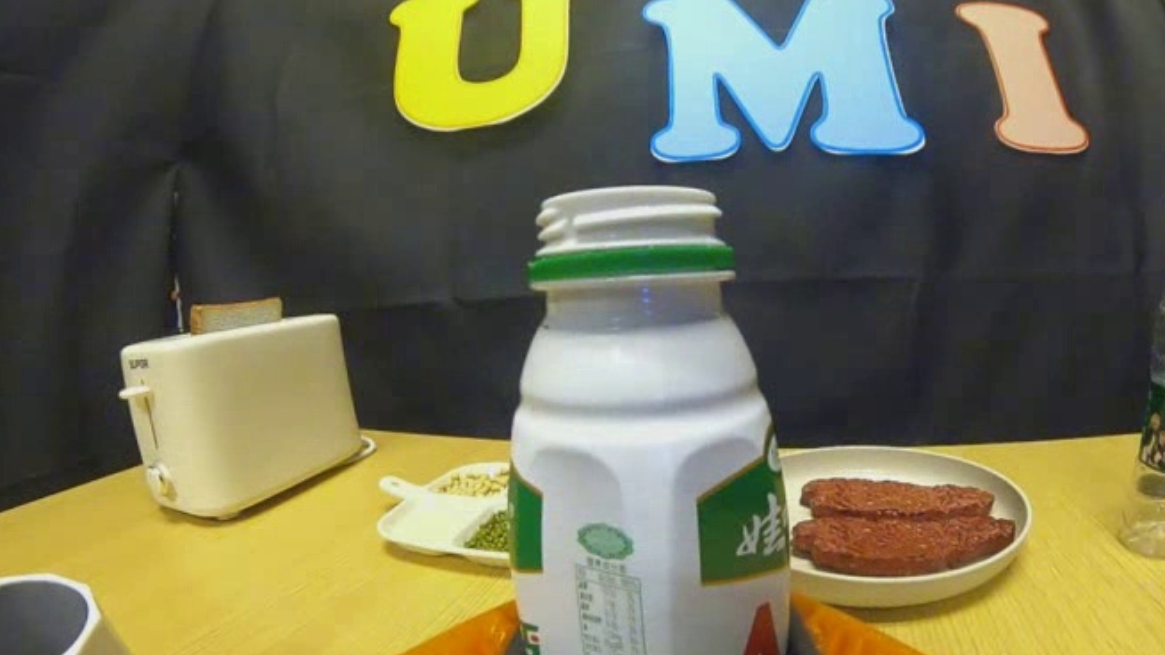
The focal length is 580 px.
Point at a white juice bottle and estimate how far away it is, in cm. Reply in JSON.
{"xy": [652, 534], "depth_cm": 9.4}
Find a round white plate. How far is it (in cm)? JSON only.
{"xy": [827, 463], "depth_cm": 39.4}
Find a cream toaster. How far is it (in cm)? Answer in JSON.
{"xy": [241, 401], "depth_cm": 42.6}
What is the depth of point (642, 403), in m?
0.095
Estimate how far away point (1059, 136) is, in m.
0.616
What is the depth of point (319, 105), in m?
0.779
